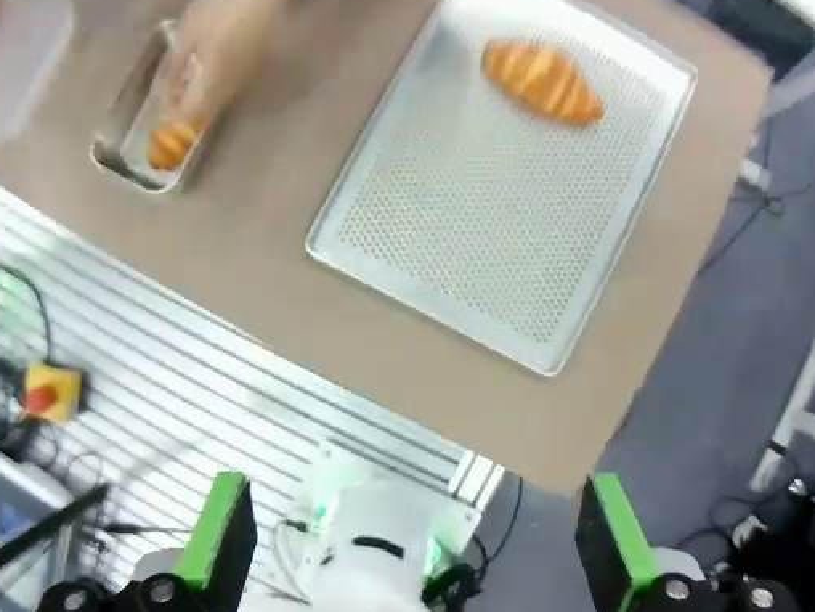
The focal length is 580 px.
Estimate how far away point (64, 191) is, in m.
0.615
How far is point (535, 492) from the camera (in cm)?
157.3
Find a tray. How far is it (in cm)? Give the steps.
Location: (448, 232)
Opposite edges: (383, 96), (633, 224)
Span in the image = sqrt((633 - 383)**2 + (224 - 96)**2) = 281 px
Actual span ~ 31.0 cm
Distance from the camera = focal length * actual span / span in the image = 580 * 31.0 / 281 = 64.0 cm
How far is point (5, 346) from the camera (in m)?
0.766
